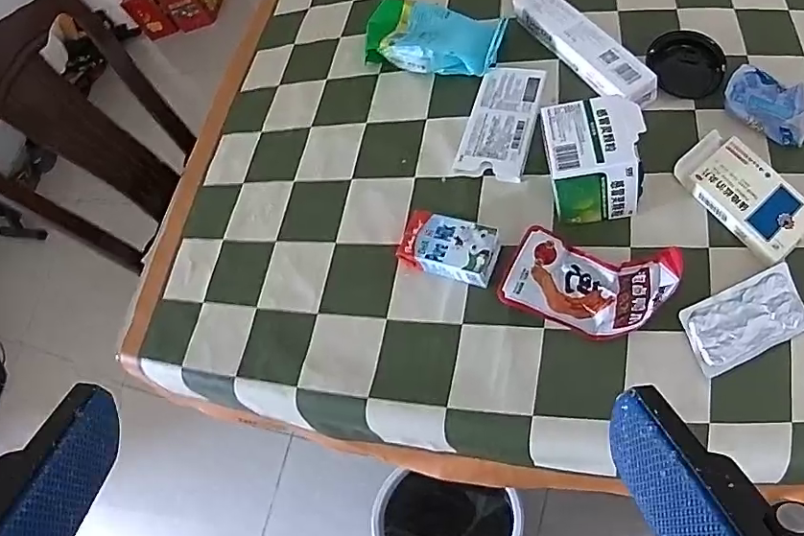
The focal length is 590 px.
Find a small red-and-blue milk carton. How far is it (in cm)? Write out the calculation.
Pixel: (451, 248)
Opposite edges: (403, 234), (496, 261)
Size in the image = √((496 − 403)² + (261 − 234)²) = 97 px
Physical size ≈ 9.2 cm
Distance from the camera = focal length × physical size / size in the image = 590 × 9.2 / 97 = 56.0 cm
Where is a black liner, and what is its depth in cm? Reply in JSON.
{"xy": [446, 529], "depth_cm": 101.4}
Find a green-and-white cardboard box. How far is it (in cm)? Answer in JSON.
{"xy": [593, 161], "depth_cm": 45.8}
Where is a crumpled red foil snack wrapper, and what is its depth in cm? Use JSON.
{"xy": [589, 282], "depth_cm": 48.4}
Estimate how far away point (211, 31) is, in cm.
225.8
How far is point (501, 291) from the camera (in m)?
0.500
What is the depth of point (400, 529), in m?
0.925
